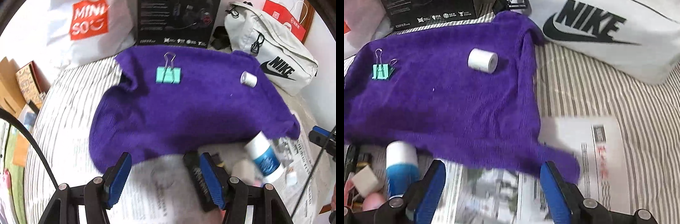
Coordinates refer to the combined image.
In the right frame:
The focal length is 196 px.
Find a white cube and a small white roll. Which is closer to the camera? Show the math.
White cube: at (366, 180), depth ≈ 17.7 cm
Small white roll: at (482, 61), depth ≈ 25.1 cm
Compare the depths: 17.7 < 25.1
Answer: white cube
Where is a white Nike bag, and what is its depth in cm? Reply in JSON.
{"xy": [600, 9], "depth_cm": 19.3}
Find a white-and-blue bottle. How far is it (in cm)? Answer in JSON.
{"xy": [401, 166], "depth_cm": 17.7}
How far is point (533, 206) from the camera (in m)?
0.169
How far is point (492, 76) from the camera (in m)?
0.264
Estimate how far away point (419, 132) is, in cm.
23.0
